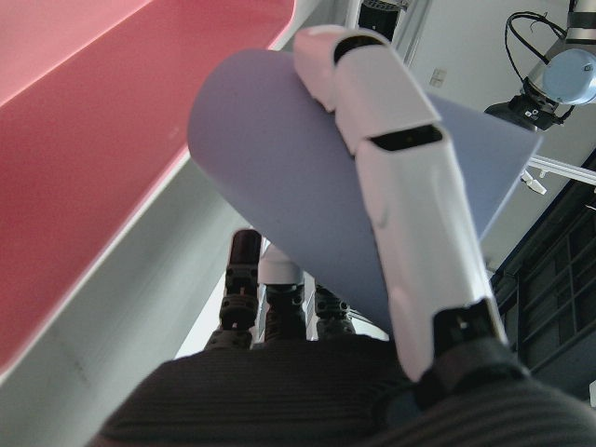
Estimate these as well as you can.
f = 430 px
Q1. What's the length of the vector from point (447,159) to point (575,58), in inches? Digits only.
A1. 27.7

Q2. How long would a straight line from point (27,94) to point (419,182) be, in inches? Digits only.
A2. 10.3

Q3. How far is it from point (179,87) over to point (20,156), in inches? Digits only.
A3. 4.1

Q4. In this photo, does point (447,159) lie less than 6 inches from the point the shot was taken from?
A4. yes

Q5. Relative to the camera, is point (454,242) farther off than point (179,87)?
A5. no

